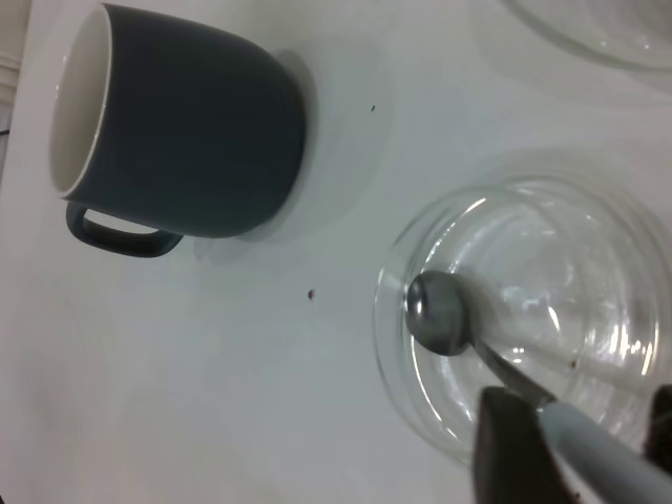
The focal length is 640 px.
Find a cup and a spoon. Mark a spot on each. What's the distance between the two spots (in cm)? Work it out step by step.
Cup: pixel (179, 128), depth ≈ 25.0 cm
Spoon: pixel (437, 303), depth ≈ 20.8 cm
Gap across the image ≈ 11.4 cm
Depth gap = 25.0 - 20.8 = 4.2 cm
Straight-line distance = sqrt(gap across the image^2 + depth gap^2) = sqrt(11.4^2 + 4.2^2) = 12.1 cm
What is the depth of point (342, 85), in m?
0.28
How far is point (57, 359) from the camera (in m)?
0.55
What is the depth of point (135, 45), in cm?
24.1
